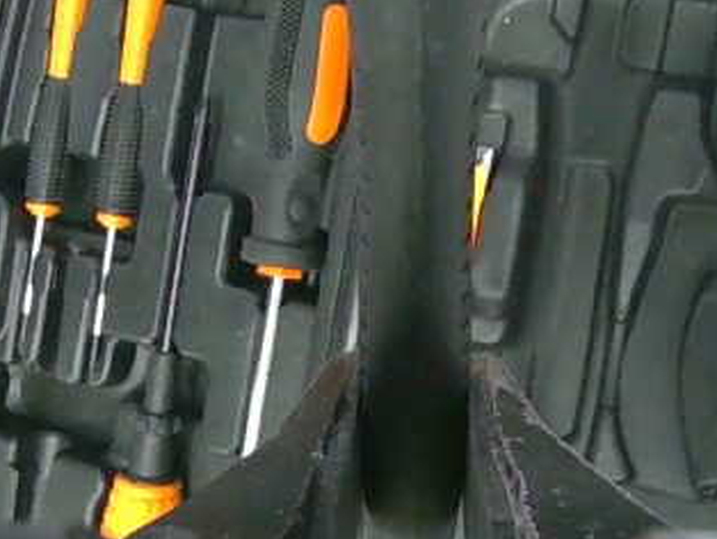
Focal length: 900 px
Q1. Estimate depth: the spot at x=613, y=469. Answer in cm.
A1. 23.0

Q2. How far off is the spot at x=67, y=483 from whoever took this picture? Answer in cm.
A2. 30.5

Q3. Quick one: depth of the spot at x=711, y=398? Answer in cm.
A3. 22.3

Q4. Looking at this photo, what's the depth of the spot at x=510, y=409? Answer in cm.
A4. 11.2

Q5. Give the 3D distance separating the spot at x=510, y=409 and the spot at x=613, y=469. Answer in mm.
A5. 132

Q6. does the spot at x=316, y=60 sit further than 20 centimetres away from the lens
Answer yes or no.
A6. Yes

